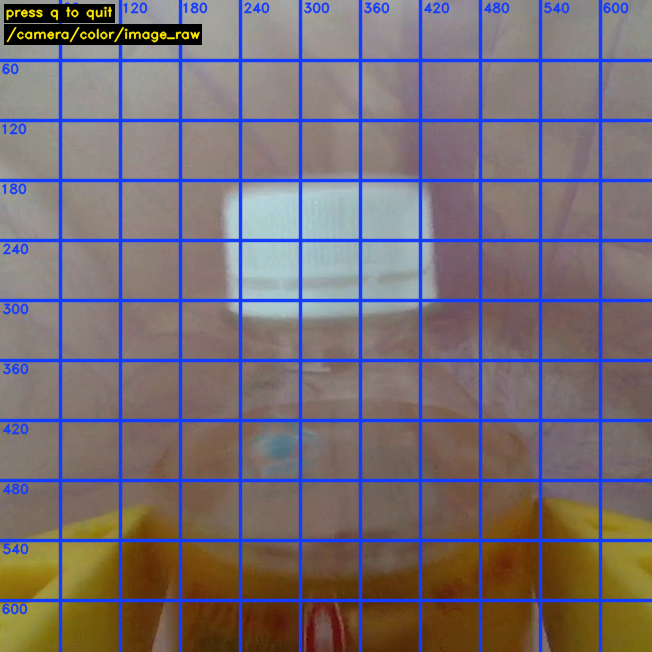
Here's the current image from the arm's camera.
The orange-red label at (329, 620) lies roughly 24 mm from the fingertips.
